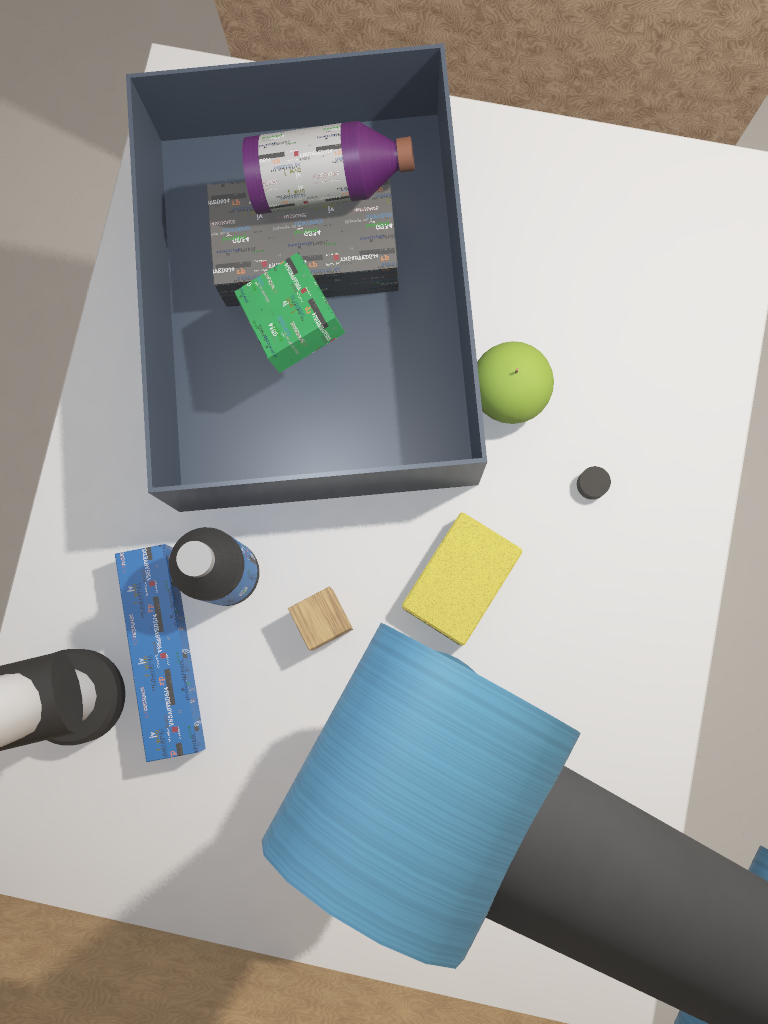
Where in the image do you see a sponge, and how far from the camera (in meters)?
[462, 579], 0.953 meters

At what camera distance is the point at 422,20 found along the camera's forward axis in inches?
48.70

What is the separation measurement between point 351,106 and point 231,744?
651 mm

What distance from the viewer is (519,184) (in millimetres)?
1040

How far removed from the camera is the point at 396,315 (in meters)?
1.02

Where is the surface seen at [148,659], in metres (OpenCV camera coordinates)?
(-0.222, 0.139, 0.944)

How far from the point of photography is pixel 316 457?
39.45 inches

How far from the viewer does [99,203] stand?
2063 mm

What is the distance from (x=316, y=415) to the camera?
1.01 m

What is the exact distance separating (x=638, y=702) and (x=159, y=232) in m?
0.66

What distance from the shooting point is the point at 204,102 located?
991 mm

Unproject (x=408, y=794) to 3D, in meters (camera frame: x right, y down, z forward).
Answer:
(0.010, 0.115, 0.409)

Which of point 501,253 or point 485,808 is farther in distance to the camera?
point 501,253

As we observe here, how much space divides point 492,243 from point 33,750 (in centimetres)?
68.3

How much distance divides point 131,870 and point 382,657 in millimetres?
631

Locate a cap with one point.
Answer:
[593, 482]

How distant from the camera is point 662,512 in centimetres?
98.7

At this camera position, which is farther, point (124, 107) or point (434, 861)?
point (124, 107)

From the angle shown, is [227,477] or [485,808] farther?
[227,477]
